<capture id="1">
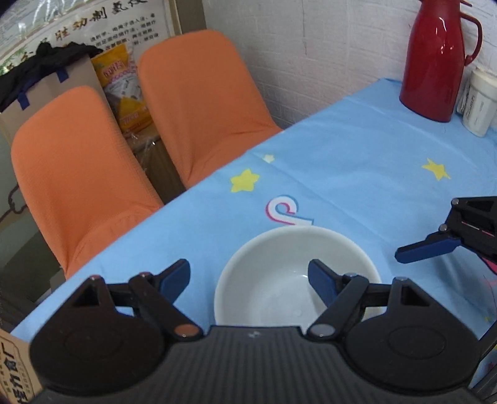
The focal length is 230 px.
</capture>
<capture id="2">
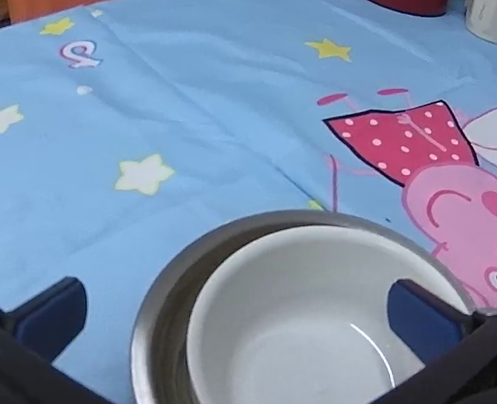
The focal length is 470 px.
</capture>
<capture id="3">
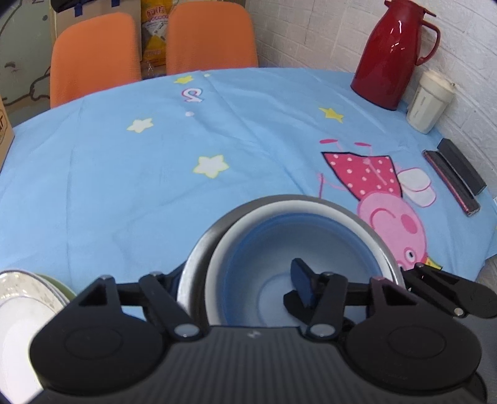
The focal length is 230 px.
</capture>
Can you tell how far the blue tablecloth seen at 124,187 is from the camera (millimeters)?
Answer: 212mm
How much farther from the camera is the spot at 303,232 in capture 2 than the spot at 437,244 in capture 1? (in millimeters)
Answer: 65mm
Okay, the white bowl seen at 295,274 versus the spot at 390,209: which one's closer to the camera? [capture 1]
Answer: the white bowl seen at 295,274
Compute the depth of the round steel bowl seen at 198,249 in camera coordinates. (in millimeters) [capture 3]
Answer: 115mm
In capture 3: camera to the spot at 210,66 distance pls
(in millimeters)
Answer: 765mm
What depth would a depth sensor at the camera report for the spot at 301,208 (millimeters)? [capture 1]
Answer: 242mm
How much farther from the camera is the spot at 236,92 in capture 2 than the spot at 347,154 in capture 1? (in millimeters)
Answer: 79mm
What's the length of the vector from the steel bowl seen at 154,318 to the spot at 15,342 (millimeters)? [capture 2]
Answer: 97mm
